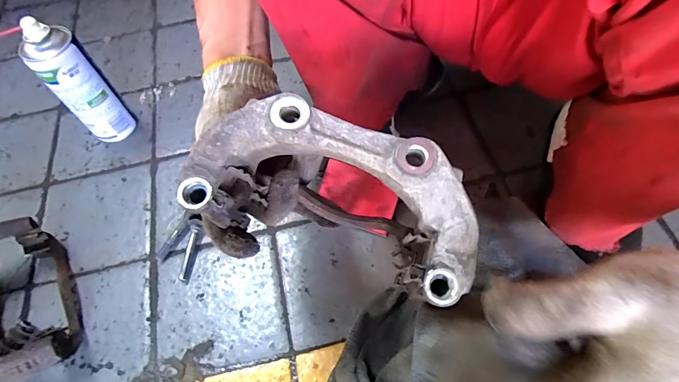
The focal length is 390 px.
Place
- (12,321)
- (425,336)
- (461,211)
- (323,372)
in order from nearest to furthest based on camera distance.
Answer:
(461,211) < (425,336) < (323,372) < (12,321)

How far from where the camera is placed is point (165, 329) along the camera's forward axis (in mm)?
457

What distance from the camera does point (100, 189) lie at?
1.839 ft

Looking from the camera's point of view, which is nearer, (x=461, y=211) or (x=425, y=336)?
(x=461, y=211)

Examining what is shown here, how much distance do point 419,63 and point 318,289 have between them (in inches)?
11.75

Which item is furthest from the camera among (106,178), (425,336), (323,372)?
(106,178)

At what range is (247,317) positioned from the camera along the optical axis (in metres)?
0.453

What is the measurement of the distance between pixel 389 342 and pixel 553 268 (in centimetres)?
18.0

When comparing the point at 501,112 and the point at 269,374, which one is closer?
the point at 269,374

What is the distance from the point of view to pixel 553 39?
0.315m

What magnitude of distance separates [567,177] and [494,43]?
0.155m

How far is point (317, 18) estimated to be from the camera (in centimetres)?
30.9

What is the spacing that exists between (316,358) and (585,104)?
0.380 meters

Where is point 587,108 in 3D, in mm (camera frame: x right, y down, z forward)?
(236, -78, 375)

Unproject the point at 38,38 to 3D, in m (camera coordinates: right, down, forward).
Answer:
(-0.355, -0.180, 0.465)

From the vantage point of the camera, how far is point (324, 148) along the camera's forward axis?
0.799ft

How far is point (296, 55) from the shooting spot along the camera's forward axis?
34.0 cm

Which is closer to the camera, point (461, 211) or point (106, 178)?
point (461, 211)

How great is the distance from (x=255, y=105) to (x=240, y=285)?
0.940 ft

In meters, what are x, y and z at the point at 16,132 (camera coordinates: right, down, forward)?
(-0.519, -0.095, 0.634)

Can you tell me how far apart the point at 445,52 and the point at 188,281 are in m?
0.418

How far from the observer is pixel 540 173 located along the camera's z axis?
481 millimetres

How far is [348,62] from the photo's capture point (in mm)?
369
